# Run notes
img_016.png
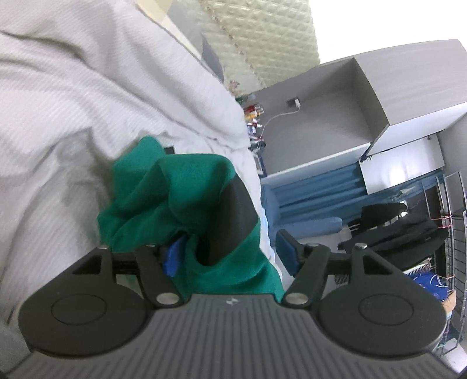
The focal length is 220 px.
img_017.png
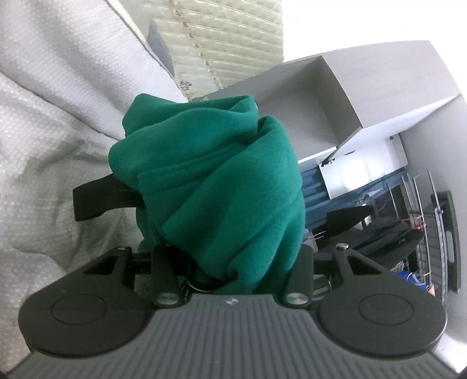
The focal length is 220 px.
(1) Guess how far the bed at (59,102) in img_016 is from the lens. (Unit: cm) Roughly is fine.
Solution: I'd say 18 cm.
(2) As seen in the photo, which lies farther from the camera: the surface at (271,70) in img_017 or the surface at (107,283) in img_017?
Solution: Farther: the surface at (271,70) in img_017
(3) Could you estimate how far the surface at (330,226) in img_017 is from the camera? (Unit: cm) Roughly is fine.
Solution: I'd say 174 cm.
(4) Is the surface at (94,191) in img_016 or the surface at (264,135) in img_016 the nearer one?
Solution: That would be the surface at (94,191) in img_016.
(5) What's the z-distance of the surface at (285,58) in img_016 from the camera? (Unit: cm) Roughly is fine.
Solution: 92 cm from the camera.
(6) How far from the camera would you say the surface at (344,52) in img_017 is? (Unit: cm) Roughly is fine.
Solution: 97 cm or so.
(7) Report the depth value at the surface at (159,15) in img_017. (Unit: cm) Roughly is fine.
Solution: Close to 48 cm.
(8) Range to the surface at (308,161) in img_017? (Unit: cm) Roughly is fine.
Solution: I'd estimate 147 cm.
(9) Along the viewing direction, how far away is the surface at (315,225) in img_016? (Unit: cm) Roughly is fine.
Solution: About 152 cm.
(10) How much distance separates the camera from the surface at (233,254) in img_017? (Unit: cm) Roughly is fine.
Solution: Around 8 cm.
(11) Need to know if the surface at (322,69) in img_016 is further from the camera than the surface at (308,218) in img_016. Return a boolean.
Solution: False
